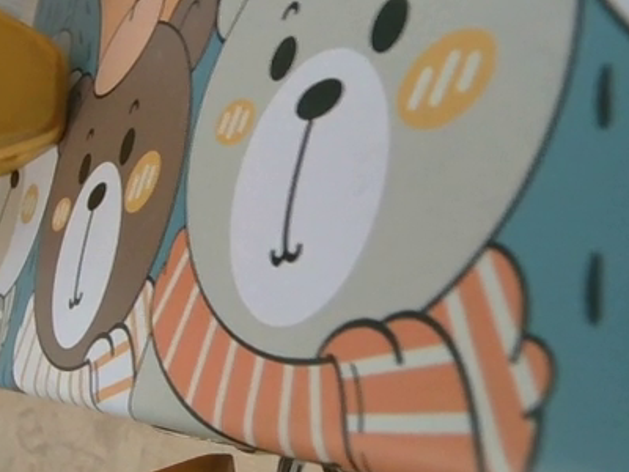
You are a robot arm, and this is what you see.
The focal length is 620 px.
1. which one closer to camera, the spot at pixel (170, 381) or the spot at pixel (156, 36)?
spot at pixel (170, 381)
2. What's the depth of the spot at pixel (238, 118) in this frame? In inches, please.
2.4
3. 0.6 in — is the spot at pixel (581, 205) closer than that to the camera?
No
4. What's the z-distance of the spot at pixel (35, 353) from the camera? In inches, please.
3.6
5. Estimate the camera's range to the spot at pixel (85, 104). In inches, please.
4.0
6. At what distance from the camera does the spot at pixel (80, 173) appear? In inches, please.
3.7
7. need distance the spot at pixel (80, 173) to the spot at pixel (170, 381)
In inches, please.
1.9
